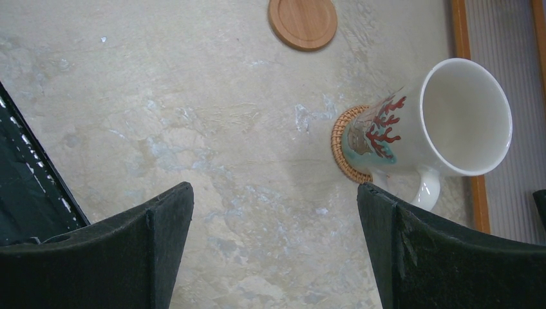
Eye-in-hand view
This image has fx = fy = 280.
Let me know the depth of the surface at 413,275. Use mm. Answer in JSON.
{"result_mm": 89}

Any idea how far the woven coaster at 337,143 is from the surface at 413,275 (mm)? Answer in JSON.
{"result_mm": 254}

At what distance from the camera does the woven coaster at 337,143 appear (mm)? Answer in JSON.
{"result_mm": 336}

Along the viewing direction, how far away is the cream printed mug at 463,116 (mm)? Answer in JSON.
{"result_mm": 256}

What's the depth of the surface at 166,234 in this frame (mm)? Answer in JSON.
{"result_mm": 113}

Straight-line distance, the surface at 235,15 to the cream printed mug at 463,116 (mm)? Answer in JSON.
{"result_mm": 266}

